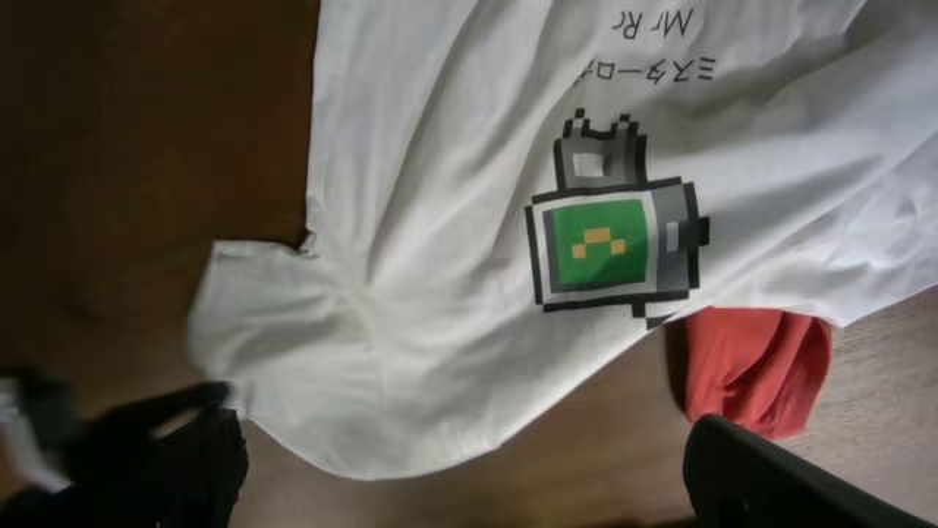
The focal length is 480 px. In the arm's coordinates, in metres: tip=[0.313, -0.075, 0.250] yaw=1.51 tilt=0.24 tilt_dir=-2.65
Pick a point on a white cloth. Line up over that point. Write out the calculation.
White cloth: pixel (386, 345)
Going straight down, the gripper lands at: (512, 234)
Error right in the image ≈ -0.099 m
Error up in the image ≈ -0.094 m
Image right, in the arm's axes = (cos(yaw), sin(yaw)) = (cos(1.51), sin(1.51)) = (0.061, 0.998)
Image up, in the arm's axes = (-sin(yaw), cos(yaw)) = (-0.998, 0.061)
Move = error right × image right + error up × image up = -0.099 × (0.061, 0.998) + (-0.094) × (-0.998, 0.061) = (0.088, -0.105) m
Goal = tip + move = (0.313, -0.075) + (0.088, -0.105) = (0.401, -0.180) m
Distance to move = √(0.088² + (-0.105)²) = 0.137 m
Lined up to begin with (within 0.02 m)? 0.137 ≥ 0.02, so no
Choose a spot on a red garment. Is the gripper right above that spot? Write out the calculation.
Red garment: pixel (759, 349)
Going straight down, the gripper lands at: (512, 234)
Error right in the image ≈ 0.179 m
Error up in the image ≈ -0.079 m
Image right, in the arm's axes = (cos(yaw), sin(yaw)) = (cos(1.51), sin(1.51)) = (0.061, 0.998)
Image up, in the arm's axes = (-sin(yaw), cos(yaw)) = (-0.998, 0.061)
Move = error right × image right + error up × image up = 0.179 × (0.061, 0.998) + (-0.079) × (-0.998, 0.061) = (0.090, 0.174) m
Goal = tip + move = (0.313, -0.075) + (0.090, 0.174) = (0.403, 0.099) m
Distance to move = √(0.090² + 0.174²) = 0.196 m
Lined up (within 0.02 m)? 0.196 ≥ 0.02, so no
